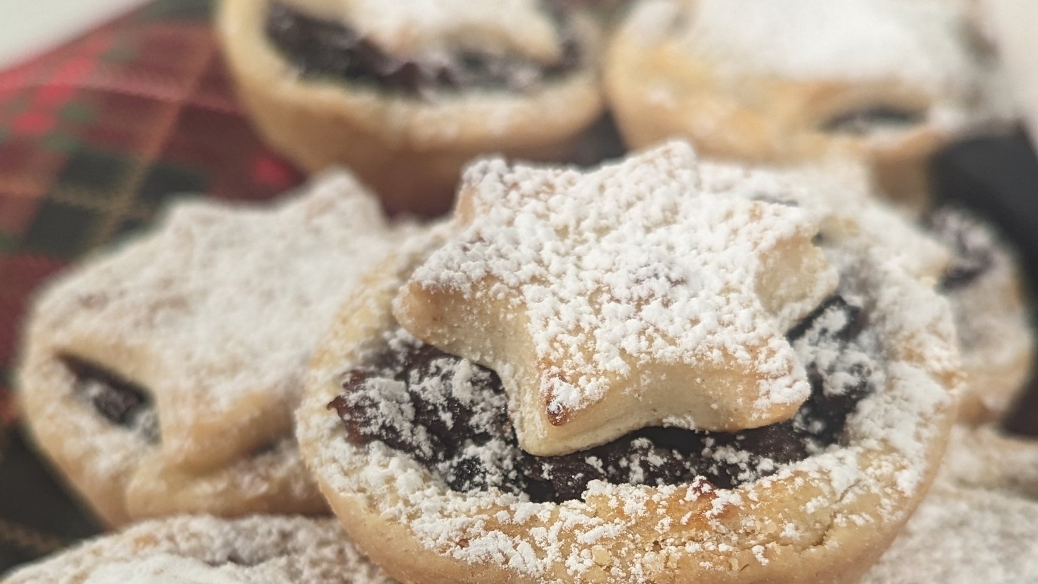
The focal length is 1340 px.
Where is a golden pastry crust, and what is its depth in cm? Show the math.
Position in the image: (650, 521)
Opposite edges: (328, 500), (941, 453)
Size in the image = sqrt((941 - 328)^2 + (500 - 453)^2) = 615 px
Real size: about 6.4 cm
Distance = focal length * real size / size in the image = 1340 * 6.4 / 615 = 13.9 cm
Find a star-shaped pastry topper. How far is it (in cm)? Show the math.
Position in the image: (622, 298)
Opposite edges: (407, 283), (828, 295)
Size in the image = sqrt((828 - 407)^2 + (295 - 283)^2) = 421 px
Real size: about 4.6 cm
Distance = focal length * real size / size in the image = 1340 * 4.6 / 421 = 14.6 cm
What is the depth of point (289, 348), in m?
0.176
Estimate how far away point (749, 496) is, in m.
0.138
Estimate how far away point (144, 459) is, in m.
0.177
